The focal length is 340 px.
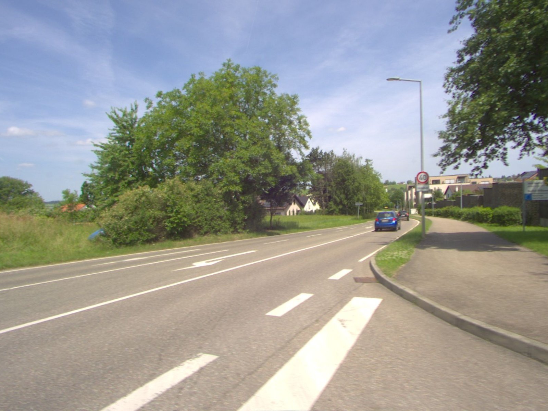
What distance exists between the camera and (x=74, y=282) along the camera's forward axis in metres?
7.67

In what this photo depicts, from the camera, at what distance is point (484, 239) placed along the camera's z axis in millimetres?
14351

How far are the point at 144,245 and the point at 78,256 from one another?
2967 mm

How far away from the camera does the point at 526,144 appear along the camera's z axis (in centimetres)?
1423

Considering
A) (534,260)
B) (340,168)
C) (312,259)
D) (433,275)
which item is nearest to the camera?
(433,275)

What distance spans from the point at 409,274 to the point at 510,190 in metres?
22.3

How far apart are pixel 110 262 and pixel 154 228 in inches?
191

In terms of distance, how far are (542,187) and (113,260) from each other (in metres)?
18.8

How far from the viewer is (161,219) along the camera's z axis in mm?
16453

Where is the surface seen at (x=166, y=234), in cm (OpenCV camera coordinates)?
(-538, 141, 1715)

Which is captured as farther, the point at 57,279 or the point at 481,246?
the point at 481,246

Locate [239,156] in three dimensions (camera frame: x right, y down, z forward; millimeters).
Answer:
(-2149, -2987, 21494)

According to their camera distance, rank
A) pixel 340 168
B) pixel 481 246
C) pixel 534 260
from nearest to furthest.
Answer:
pixel 534 260 → pixel 481 246 → pixel 340 168

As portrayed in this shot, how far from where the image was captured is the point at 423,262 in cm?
883

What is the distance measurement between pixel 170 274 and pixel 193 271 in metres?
0.69

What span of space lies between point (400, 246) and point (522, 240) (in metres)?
4.56

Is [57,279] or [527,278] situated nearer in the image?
[527,278]

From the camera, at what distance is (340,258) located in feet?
37.2

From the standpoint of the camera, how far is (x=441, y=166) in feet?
41.3

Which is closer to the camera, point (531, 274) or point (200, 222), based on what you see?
point (531, 274)

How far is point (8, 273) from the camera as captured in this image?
9358 millimetres

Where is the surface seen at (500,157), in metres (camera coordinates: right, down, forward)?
(7.88, -1.61, 11.42)

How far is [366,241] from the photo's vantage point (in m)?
17.6
